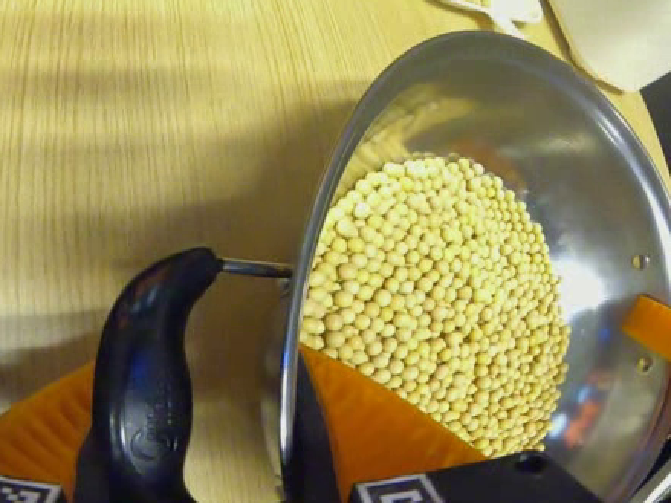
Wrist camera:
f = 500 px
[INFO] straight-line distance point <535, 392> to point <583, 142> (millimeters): 146
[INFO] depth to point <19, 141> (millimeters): 154
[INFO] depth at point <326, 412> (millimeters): 113
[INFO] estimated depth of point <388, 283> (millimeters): 202
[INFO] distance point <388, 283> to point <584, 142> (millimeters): 136
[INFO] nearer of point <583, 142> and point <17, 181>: point <17, 181>
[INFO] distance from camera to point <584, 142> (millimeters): 230
